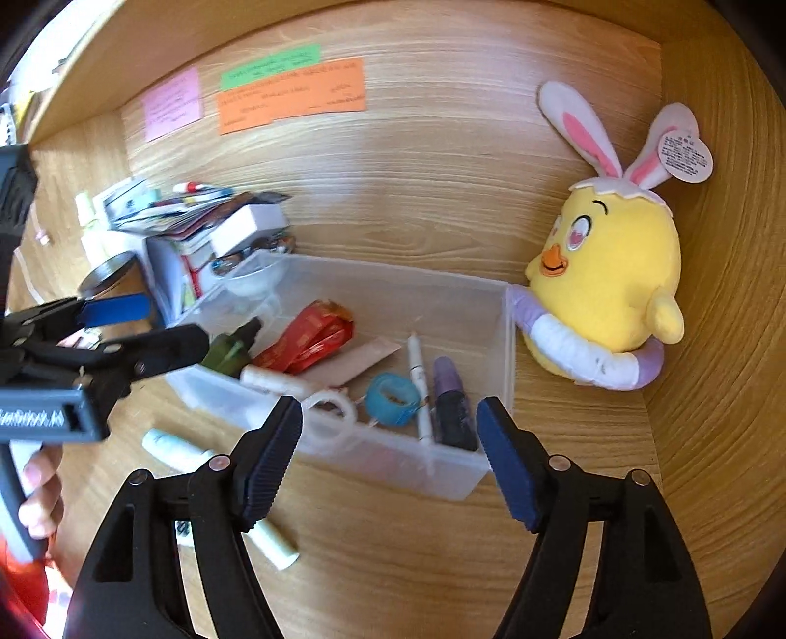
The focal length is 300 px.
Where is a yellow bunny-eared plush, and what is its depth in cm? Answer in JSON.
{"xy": [607, 267], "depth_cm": 16.4}
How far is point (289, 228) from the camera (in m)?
0.38
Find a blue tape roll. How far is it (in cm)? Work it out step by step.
Location: (391, 400)
Edges: (368, 388), (416, 412)
Size in the image = sqrt((416 - 368)^2 + (412 - 388)^2) = 54 px
Real size ≈ 3.9 cm
Depth = focal length * real size / size in the image = 300 * 3.9 / 54 = 21.7 cm
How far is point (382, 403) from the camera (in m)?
0.21
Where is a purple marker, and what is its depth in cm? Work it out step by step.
Location: (451, 407)
Edges: (434, 404), (468, 403)
Size in the image = sqrt((468 - 434)^2 + (404 - 403)^2) = 34 px
Real size ≈ 2.5 cm
Depth = focal length * real size / size in the image = 300 * 2.5 / 34 = 22.1 cm
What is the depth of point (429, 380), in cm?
25.1
